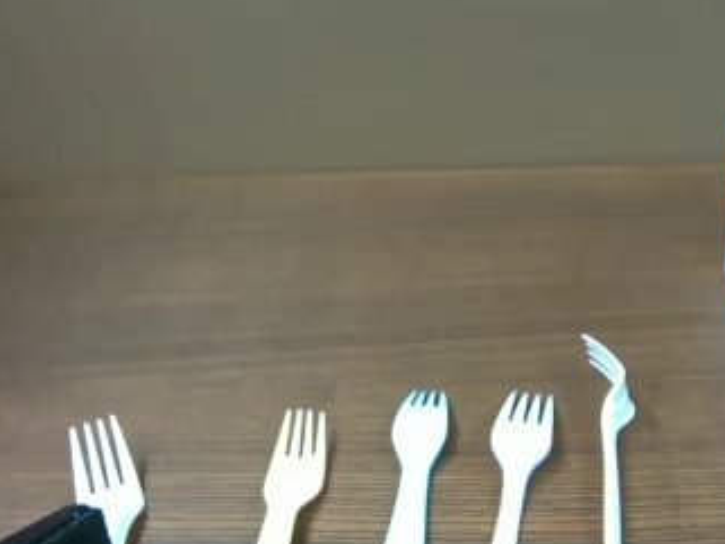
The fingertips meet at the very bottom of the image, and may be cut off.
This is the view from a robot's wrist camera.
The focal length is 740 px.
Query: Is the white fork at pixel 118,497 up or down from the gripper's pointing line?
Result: down
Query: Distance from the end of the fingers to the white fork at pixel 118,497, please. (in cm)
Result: 27.9 cm
